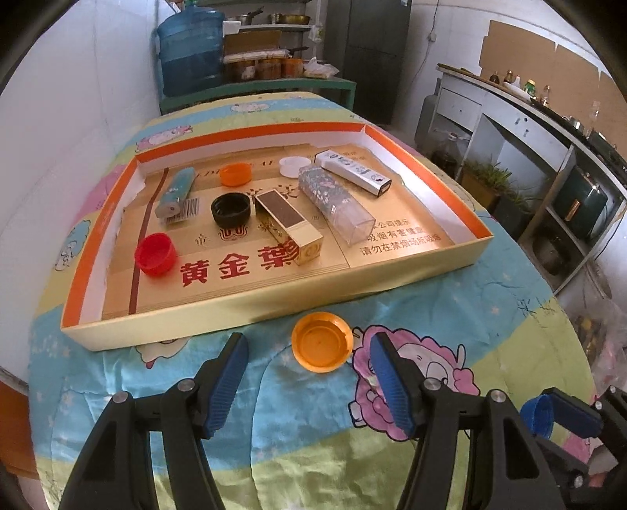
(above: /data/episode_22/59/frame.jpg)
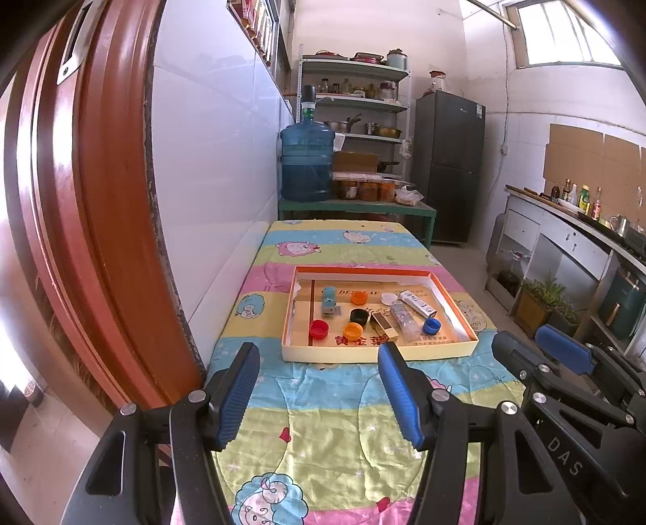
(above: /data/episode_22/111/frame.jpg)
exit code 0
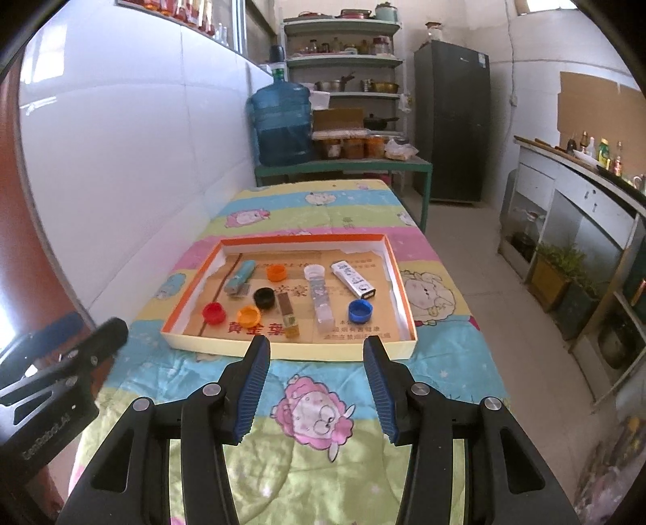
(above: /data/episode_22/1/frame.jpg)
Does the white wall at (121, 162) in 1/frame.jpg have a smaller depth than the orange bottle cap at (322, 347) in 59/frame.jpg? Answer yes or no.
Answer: No
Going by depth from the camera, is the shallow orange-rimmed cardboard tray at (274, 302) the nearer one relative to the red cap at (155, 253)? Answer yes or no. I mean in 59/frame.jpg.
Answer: Yes
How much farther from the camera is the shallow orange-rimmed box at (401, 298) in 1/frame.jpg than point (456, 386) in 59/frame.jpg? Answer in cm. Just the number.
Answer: 19.1
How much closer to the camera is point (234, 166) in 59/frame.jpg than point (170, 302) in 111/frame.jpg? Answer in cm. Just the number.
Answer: 3.4
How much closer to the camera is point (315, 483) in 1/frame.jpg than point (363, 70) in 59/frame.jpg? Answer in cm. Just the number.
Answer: 124.6
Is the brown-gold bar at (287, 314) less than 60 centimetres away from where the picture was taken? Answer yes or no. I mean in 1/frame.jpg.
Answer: Yes
